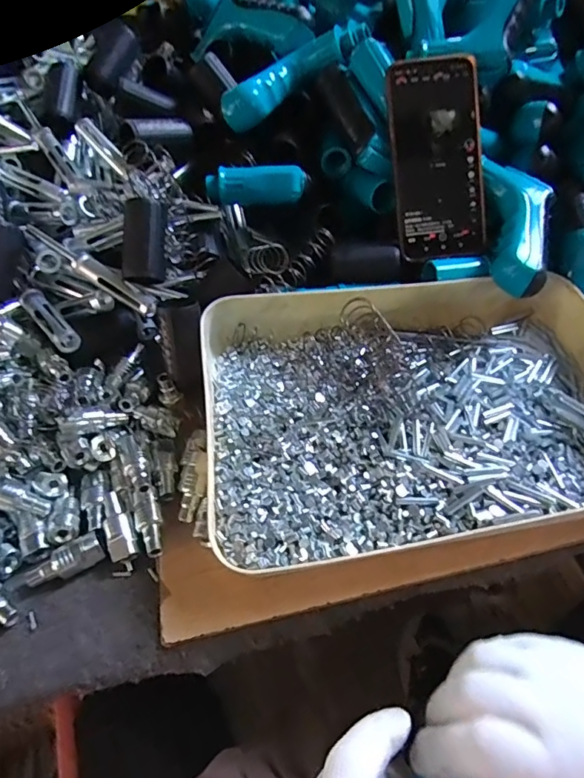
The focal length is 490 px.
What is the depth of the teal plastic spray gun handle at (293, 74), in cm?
45.3
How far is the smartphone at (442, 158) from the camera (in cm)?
42.0
